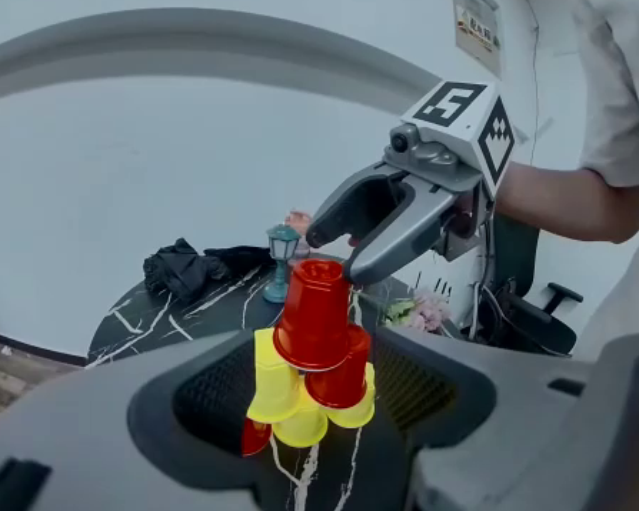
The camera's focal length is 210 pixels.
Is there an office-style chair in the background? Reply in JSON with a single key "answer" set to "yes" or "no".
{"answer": "yes"}

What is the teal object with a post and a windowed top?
A small decorative lantern

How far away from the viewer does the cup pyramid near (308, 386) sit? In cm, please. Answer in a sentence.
From the viewpoint of this photo, the cup pyramid near (308, 386) is 22.8 centimeters away.

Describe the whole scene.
A person's arm is beside a grey hand-held gripper carrying a white block with black-and-white markers, positioned above a stack of red and yellow cups. The cups are on a dark table with white marble-like veins, where a small lantern, some flowers and a crumpled black item also sit. Behind it are a plain pale wall and part of a dark chair.

